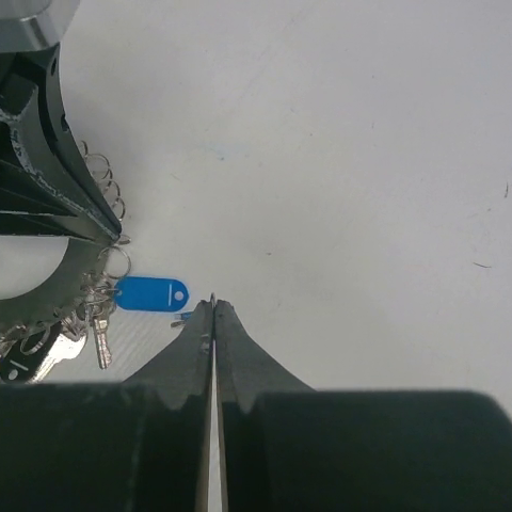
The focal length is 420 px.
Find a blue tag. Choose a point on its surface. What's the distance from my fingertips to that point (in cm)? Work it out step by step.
Where the fingertips would meet: pixel (213, 311), depth ≈ 14.9 cm
Blue tag: pixel (139, 293), depth ≈ 27.3 cm
Forward = object depth − fingertip depth = 27.3 − 14.9 = 12.4 cm
Right of the fingertips ≈ -5.0 cm
Down from the fingertips ≈ 0.3 cm
Straight-line distance = √(forward² + right² + down²) = √(12.4² + (-5.0)² + 0.3²) = 13.4 cm
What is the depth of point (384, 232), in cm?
30.4
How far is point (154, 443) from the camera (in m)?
0.04
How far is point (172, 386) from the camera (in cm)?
7.6
